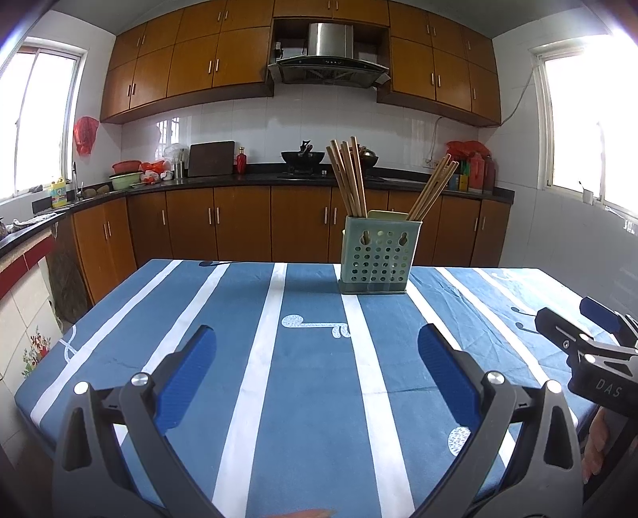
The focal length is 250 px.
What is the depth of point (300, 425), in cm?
19.3
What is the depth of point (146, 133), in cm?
169.6
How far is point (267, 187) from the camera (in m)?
1.44
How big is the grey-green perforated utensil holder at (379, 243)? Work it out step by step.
Real span ≈ 15.4 cm
Edges: (376, 293), (383, 211)
Span in pixels = √((383 − 376)² + (293 − 211)²) = 82 px
